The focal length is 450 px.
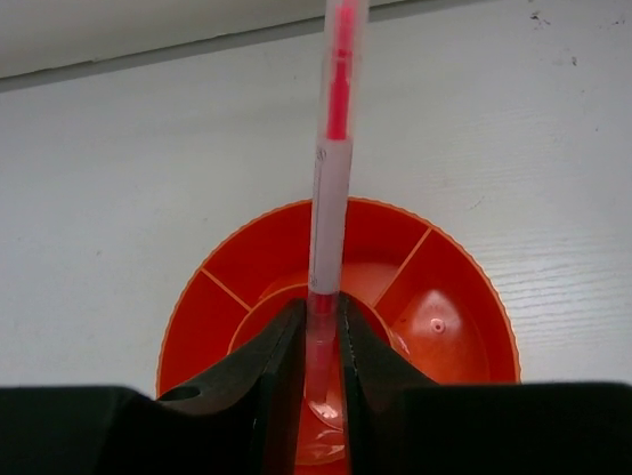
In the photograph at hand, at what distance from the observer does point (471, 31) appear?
322 millimetres

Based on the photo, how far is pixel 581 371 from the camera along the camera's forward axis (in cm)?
23.7

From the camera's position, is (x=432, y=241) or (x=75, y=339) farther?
(x=75, y=339)

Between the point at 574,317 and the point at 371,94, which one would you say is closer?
the point at 574,317

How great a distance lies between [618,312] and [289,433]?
0.224 m

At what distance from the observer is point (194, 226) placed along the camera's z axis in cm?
32.6

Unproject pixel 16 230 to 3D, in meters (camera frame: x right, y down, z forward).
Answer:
(-0.237, -0.006, 0.366)

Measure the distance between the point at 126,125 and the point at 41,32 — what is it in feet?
0.368

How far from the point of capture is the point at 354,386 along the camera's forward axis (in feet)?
0.253

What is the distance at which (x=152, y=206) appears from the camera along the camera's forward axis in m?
0.341

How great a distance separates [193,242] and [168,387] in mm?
142

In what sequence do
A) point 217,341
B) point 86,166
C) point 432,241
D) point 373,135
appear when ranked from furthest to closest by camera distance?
point 86,166 > point 373,135 > point 217,341 > point 432,241

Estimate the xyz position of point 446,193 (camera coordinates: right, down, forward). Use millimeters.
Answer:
(84, -28, 288)

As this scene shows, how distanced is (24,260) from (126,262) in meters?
0.090

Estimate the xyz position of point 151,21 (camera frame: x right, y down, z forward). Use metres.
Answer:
(-0.135, -0.177, 0.378)

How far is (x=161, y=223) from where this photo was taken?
33.4cm

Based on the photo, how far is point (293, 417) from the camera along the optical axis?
109 mm

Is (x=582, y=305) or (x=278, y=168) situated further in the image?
(x=278, y=168)

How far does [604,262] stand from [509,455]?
10.62 inches

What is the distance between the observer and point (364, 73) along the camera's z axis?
1.090 feet

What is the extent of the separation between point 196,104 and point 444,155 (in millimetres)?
197

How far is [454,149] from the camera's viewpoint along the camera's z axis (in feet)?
0.972

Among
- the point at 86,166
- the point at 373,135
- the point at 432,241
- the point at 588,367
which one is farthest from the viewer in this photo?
the point at 86,166
